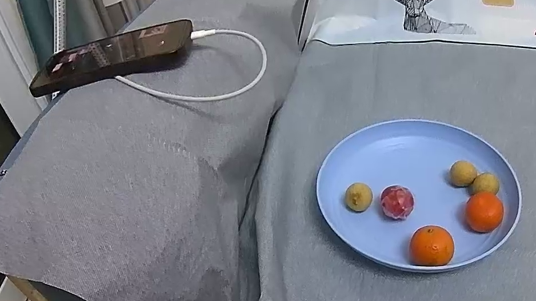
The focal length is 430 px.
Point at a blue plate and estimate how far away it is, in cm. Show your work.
Pixel: (409, 137)
Edge pixels: (316, 196), (522, 196)
Size in the image = 522 − 316 = 206 px
Real size ≈ 19.8 cm
Depth = focal length × real size / size in the image = 430 × 19.8 / 206 = 41.3 cm
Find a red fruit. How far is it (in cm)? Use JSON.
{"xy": [398, 201], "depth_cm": 38.0}
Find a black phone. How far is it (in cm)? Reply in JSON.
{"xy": [113, 56], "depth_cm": 33.5}
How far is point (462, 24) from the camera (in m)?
0.657
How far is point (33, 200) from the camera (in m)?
0.239
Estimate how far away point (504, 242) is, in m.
0.340
